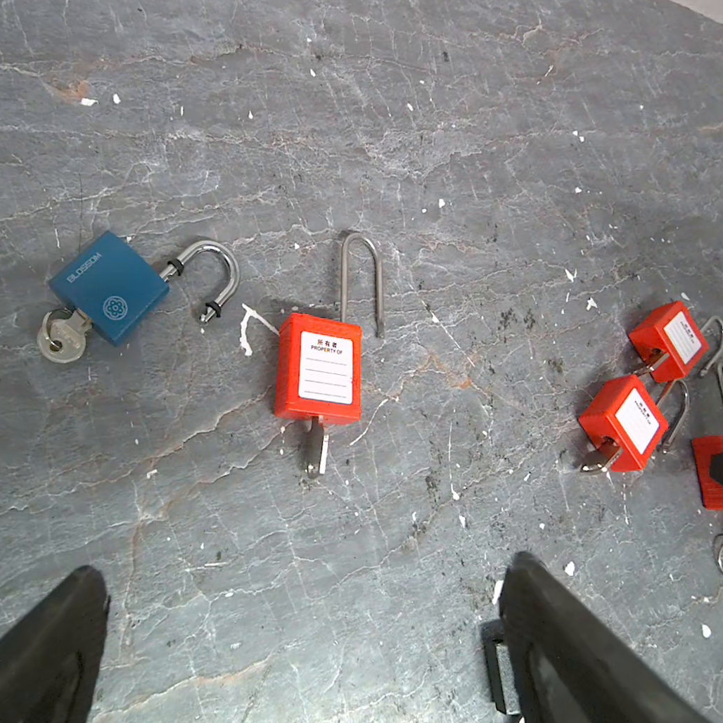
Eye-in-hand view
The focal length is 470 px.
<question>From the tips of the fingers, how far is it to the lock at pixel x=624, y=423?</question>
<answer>approx. 0.276 m</answer>
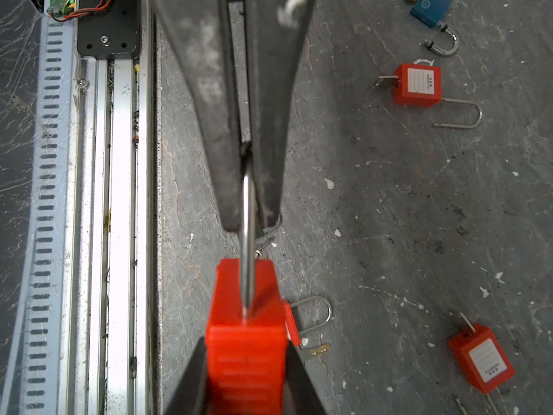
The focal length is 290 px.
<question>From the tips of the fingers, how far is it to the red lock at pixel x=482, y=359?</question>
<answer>approx. 0.321 m</answer>
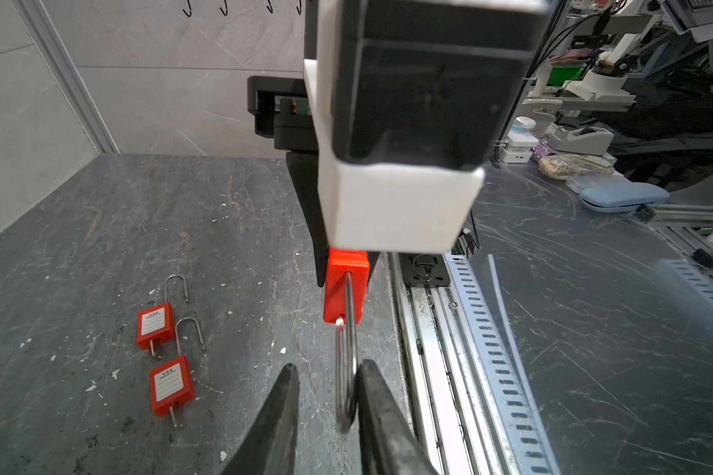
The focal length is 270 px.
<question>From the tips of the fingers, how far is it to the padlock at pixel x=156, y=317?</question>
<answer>approx. 0.355 m</answer>
